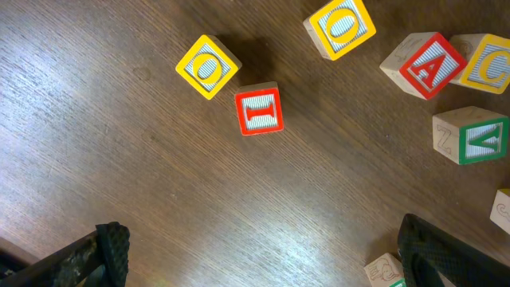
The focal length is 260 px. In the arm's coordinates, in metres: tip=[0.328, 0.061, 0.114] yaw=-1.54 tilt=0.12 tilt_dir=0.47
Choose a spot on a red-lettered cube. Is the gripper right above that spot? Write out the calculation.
Red-lettered cube: at (257, 96)
Going straight down, the gripper lands at: (262, 133)
Offset right in the picture: about -0.003 m
Offset up in the picture: about 0.036 m
Picture right, in the arm's axes = (cos(yaw), sin(yaw)) = (cos(-1.54), sin(-1.54)) = (0.031, -1.000)
Picture up, in the arm's axes = (-sin(yaw), cos(yaw)) = (1.000, 0.031)
Move = offset right * picture right + offset up * picture up = -0.003 * (0.031, -1.000) + 0.036 * (1.000, 0.031) = (0.036, 0.004) m
Goal = tip + move = (0.328, 0.061) + (0.036, 0.004) = (0.364, 0.065) m
Distance to move = sqrt(0.036^2 + 0.004^2) = 0.036 m
Lined up (within 0.02 m)? 0.036 >= 0.02, so no
